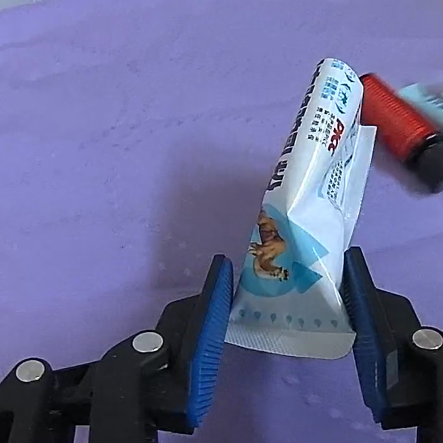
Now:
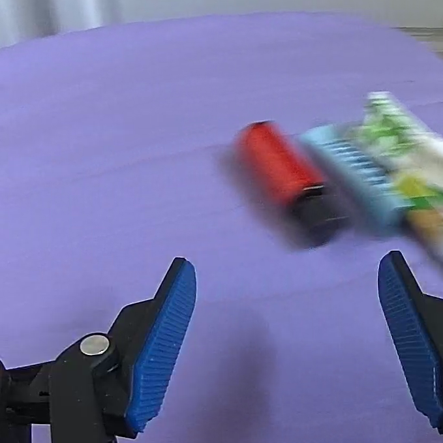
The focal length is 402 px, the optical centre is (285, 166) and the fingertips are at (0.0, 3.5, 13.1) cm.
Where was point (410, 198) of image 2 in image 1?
out of view
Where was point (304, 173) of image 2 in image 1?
[422, 123]
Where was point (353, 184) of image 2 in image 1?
out of view
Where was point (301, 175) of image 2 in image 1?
[420, 124]
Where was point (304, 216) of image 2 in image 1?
[422, 164]
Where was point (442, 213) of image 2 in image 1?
out of view
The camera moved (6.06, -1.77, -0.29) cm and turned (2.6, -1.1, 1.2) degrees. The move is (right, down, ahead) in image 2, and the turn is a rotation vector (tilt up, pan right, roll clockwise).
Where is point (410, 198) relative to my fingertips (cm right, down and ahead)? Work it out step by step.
In image 1: out of view, so can't triangulate
Depth by eye ≈ 18.4 cm
Right of the camera ≈ 5.9 cm
Down from the camera ≈ 1.5 cm
Offset = (right, down, depth) - fingertips = (5.9, 1.5, 18.4) - (0.0, 3.5, 13.1) = (5.9, -2.0, 5.3) cm
Between the fingers? no
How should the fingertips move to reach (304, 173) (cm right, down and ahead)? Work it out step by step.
In image 1: (422, 123)
Lens distortion: small
Corrected for the turn = (422, 123) rotated by (-2.6, 1.1, -1.2) degrees = (429, 138)
Disparity in x = 429 - 304 = 125 px
Pixels from centre = 429 - 285 = 144 px
Depth = (focal length × move right - pixels from centre × move ahead) / disparity = (402 × 6.06 - 144 × (-0.29)) / 125 = (2436.12 - (-41.76)) / 125 = 2477.88 / 125 = 19.8 cm
Right of the camera = (x - centre x) × depth / focal length = (304 - 285) × 19.8 / 402 = 0.9 cm
Down from the camera = (y - centre y) × depth / focal length = (173 - 166) × 19.8 / 402 = 0.3 cm
Offset = (right, down, depth) - fingertips = (0.9, 0.3, 19.8) - (0.0, 3.5, 13.1) = (0.9, -3.2, 6.7) cm
Between the fingers? no
